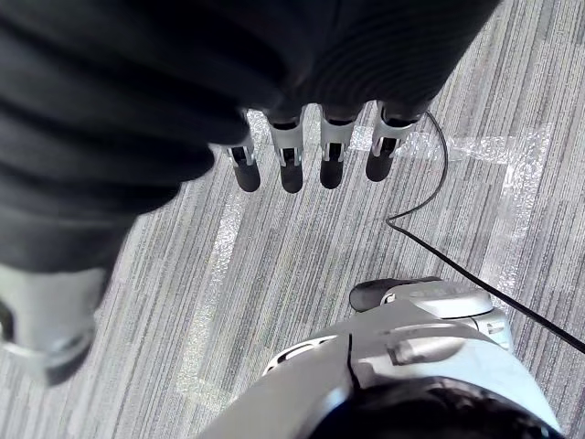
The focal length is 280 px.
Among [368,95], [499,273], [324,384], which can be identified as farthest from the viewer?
[499,273]

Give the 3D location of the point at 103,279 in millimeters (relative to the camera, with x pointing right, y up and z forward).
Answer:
(-63, -17, 97)

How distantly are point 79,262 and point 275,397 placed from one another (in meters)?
0.096

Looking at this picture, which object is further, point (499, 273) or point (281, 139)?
point (499, 273)

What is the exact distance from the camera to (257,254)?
2.210ft

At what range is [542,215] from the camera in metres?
0.557

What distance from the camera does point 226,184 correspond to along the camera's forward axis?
0.726 m

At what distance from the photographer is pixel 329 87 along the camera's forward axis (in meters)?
0.080

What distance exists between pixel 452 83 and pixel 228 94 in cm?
75.6

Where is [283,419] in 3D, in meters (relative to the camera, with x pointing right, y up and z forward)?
(-0.001, -0.075, 0.109)

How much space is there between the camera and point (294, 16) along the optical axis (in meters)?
0.060

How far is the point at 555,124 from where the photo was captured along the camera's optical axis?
1.851 feet

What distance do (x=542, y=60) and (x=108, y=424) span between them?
4.401ft

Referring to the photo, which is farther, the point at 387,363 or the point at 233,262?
the point at 233,262

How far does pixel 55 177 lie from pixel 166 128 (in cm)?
2.5

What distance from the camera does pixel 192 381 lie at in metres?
0.670

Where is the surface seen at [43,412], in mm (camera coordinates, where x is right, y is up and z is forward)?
(-685, -516, 765)

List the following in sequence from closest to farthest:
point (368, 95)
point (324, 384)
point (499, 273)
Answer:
point (368, 95)
point (324, 384)
point (499, 273)

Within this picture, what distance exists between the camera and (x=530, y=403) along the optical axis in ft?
0.373

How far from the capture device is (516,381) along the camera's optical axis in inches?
4.94

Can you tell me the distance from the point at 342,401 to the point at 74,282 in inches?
4.38

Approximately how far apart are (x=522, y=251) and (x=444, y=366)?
59.3cm
